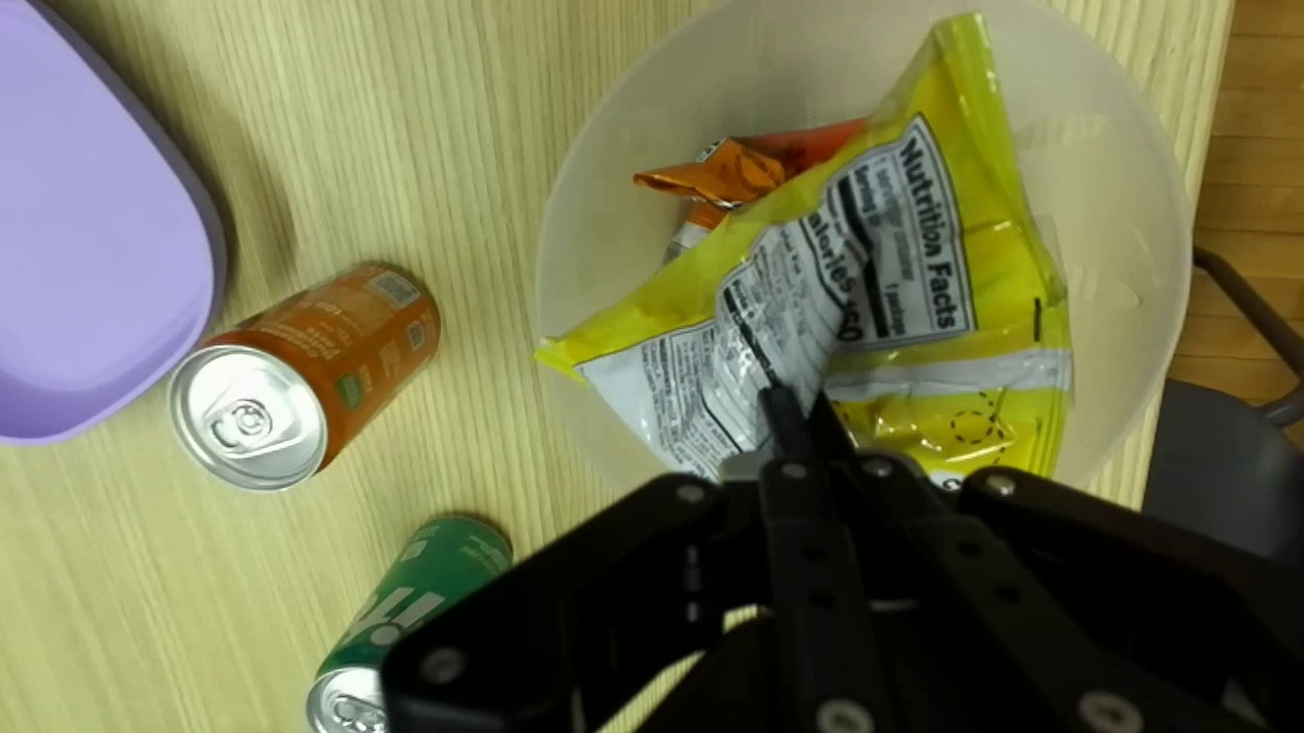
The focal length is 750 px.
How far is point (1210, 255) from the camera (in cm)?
100.1
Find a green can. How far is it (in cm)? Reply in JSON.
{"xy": [454, 556], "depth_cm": 34.4}
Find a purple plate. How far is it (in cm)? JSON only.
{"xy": [110, 227], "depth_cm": 33.4}
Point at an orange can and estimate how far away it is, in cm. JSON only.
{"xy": [287, 383], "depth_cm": 24.5}
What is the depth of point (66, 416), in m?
0.353
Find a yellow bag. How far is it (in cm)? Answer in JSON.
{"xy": [871, 281], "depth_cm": 15.5}
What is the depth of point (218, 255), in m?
0.319
